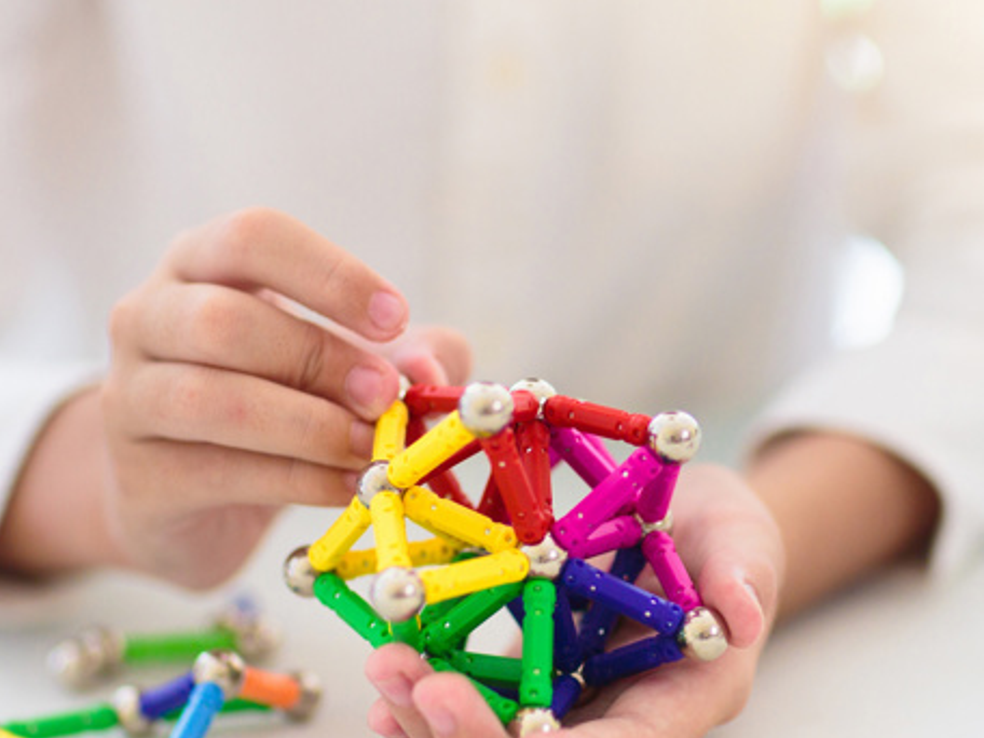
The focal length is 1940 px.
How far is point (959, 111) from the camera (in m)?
0.604
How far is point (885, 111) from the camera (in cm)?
62.4
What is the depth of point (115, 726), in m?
0.436
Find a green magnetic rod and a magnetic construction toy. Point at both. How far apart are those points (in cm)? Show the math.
Green magnetic rod: pixel (160, 646), depth: about 48.0 cm
Magnetic construction toy: pixel (518, 544), depth: about 38.2 cm
Gap in the image plane: about 9.1 cm
Depth gap = 48.0 - 38.2 = 9.8 cm
Straight-line distance = sqrt(gap in the image plane^2 + depth gap^2) = sqrt(9.1^2 + 9.8^2) = 13.4 cm
